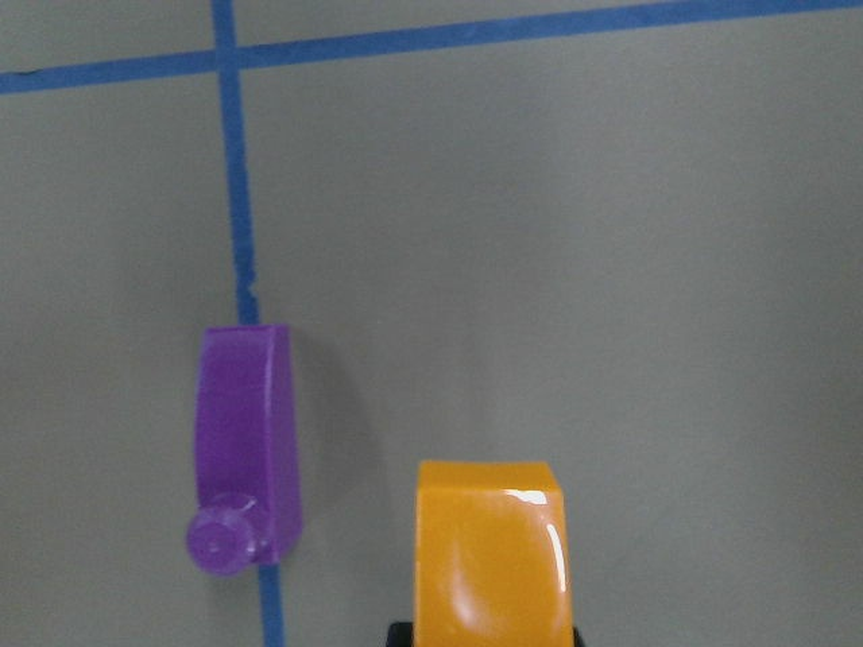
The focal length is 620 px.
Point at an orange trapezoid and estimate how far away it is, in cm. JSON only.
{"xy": [494, 547], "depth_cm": 13.0}
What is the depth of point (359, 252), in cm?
27.9
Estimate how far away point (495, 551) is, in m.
0.13
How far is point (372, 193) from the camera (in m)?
0.28
